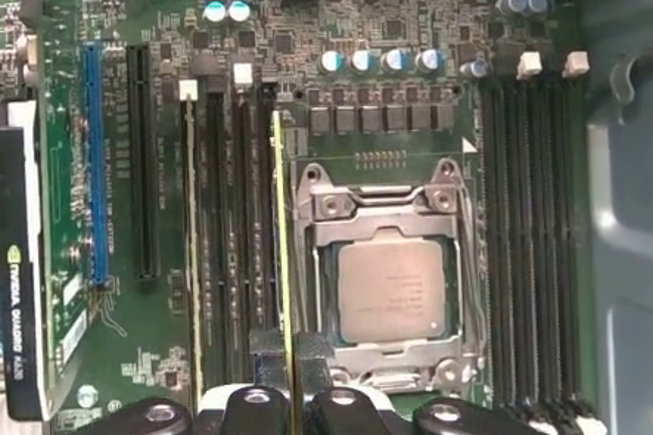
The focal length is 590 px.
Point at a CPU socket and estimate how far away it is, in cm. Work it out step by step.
Position in the image: (388, 286)
Edge pixels: (384, 187), (391, 391)
Span in the image = √((391 - 384)² + (391 - 187)²) = 204 px
Real span ≈ 8.2 cm
Depth = focal length × real span / span in the image = 590 × 8.2 / 204 = 23.7 cm
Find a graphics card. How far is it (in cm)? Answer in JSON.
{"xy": [27, 258], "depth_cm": 15.8}
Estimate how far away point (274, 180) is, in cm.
23.1
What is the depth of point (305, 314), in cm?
23.2
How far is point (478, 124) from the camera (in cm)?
24.3
